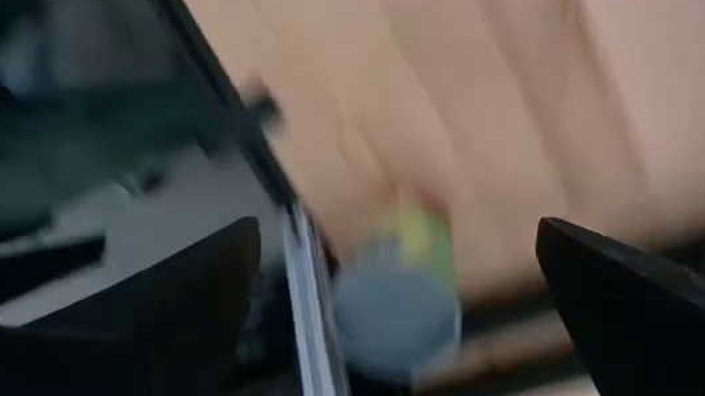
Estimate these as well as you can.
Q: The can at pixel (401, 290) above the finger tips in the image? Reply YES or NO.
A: NO.
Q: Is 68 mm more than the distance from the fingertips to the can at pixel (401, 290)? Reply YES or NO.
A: NO.
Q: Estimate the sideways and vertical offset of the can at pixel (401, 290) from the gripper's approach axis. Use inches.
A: It's 0.3 in right and 2.9 in down in the gripper's frame.
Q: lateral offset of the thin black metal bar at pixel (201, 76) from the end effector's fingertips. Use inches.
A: Something like 4.4 in left.
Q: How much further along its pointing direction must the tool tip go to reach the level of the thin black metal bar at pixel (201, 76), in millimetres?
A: 171 mm from the fingertips.
